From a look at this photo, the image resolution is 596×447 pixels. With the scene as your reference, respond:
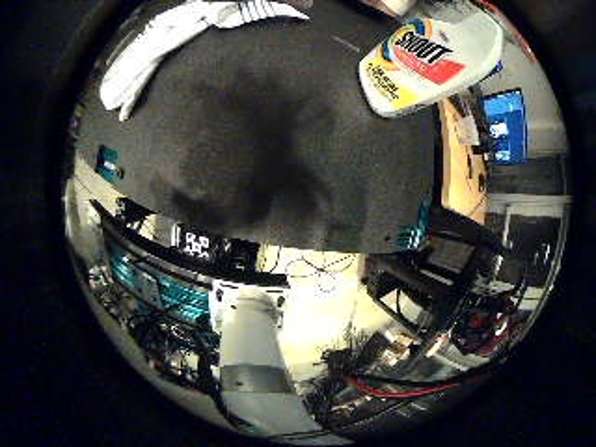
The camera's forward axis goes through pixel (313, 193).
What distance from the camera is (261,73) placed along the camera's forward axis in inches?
4.82

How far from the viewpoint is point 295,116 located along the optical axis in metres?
0.137

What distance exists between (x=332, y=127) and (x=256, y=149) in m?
0.087

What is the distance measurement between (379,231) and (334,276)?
3.734 feet

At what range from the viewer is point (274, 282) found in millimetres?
222

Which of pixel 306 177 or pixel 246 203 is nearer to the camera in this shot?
pixel 246 203

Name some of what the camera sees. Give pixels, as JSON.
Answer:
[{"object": "white spray bottle", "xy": [431, 56]}, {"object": "white arm link", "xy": [252, 364]}, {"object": "wooden desk", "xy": [460, 159]}, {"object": "teal-fronted rack", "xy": [159, 284]}, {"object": "blue bin", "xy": [507, 116]}]

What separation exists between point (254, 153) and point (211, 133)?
1.92 inches

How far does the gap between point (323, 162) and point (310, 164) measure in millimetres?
15

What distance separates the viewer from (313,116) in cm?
14.4

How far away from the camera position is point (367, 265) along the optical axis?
1.190 meters

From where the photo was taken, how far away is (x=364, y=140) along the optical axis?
0.168m

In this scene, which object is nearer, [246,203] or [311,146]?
[246,203]

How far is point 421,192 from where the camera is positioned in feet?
0.711

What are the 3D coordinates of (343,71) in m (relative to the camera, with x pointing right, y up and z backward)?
(0.038, 0.166, -0.160)

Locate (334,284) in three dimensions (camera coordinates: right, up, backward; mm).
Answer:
(156, -840, -1080)

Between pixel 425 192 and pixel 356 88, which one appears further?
pixel 425 192

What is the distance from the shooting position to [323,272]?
104.8 cm
